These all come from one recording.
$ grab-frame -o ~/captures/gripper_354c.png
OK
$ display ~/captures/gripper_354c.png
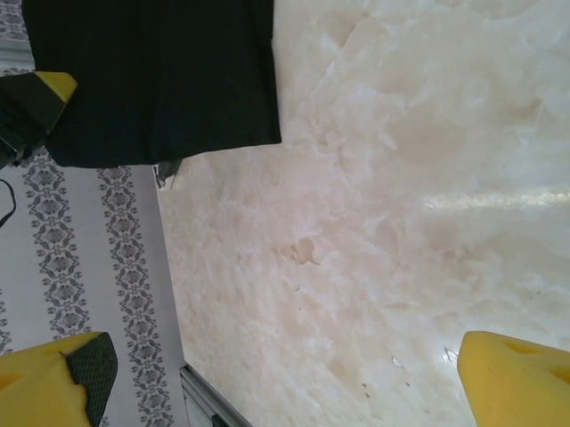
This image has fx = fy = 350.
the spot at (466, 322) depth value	21.3 cm
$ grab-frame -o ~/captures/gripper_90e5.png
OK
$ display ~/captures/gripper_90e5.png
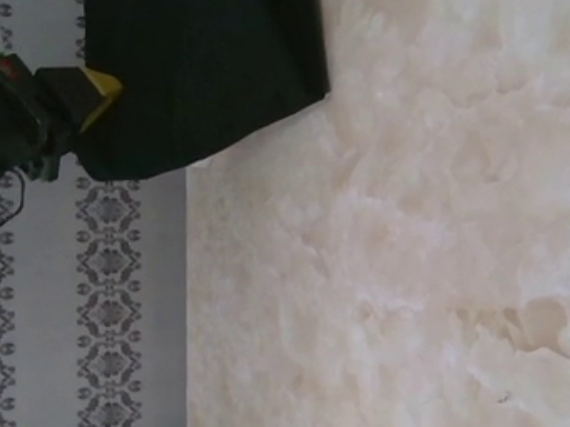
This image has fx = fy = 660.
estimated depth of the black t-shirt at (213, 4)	50.7 cm
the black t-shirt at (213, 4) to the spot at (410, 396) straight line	32.0 cm
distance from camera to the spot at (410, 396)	38.5 cm
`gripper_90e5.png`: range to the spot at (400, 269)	39.4 cm
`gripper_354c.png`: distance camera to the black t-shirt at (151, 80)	38.7 cm
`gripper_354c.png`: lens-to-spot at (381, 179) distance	25.1 cm
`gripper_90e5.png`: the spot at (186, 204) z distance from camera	81.8 cm
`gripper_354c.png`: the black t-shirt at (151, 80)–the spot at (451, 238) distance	34.6 cm
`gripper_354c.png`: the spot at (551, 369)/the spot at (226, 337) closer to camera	the spot at (551, 369)
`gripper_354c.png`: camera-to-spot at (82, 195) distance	74.1 cm
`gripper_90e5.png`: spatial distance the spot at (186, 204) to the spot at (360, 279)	42.1 cm
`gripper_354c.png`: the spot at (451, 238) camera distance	21.2 cm
